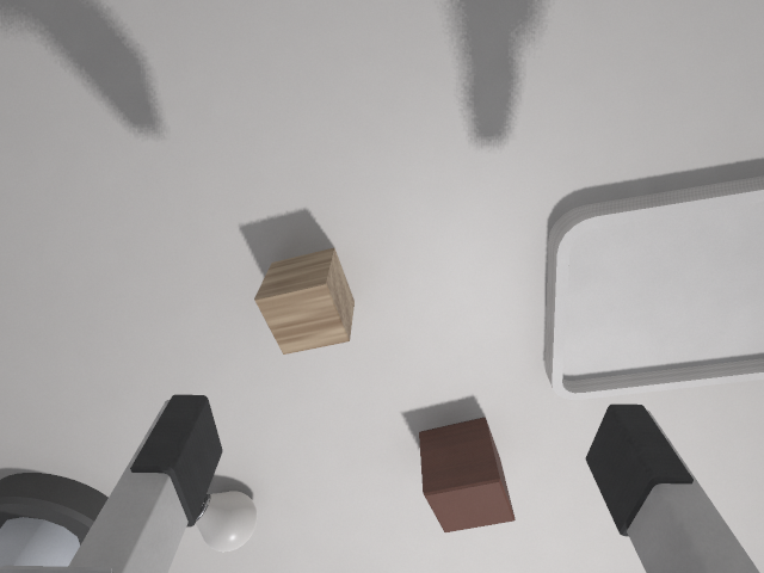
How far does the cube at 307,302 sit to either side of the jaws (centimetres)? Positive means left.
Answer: 3.7
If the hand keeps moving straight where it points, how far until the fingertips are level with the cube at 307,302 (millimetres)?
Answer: 64
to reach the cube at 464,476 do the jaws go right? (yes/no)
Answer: Yes.
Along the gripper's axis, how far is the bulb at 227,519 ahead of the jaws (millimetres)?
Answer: 72
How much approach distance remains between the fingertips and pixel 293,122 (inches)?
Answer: 3.7
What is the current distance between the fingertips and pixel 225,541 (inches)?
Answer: 8.8
